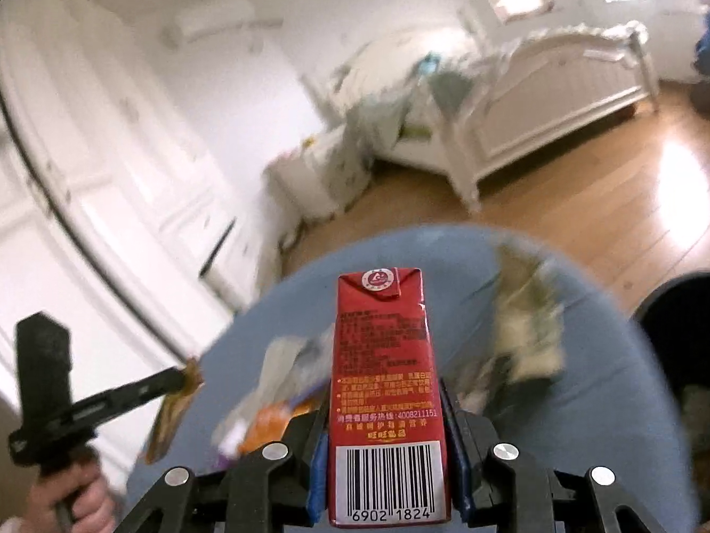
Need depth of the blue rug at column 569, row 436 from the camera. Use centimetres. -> The blue rug at column 569, row 436 sits about 15 cm away.
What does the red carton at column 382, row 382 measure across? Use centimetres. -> Maybe 3 cm.
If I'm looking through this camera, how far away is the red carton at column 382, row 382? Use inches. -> The camera is 4 in from the red carton at column 382, row 382.
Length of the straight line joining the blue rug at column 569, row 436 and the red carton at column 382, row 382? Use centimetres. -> Best guess: 13 cm.
